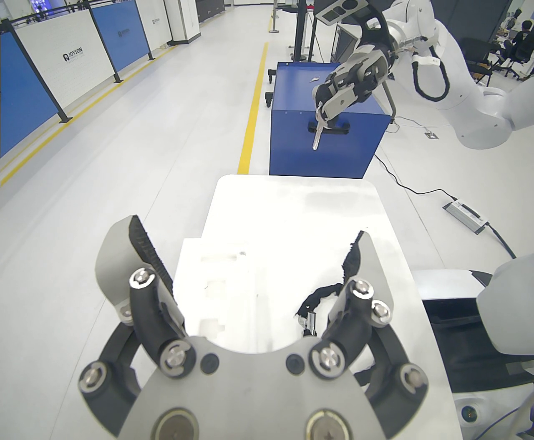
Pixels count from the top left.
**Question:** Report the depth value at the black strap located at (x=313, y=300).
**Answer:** I'd say 47.7 cm.

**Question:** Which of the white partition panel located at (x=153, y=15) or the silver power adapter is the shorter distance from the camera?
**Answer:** I'd say the silver power adapter.

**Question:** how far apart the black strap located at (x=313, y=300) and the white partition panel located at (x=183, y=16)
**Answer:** The distance is about 658.9 cm.

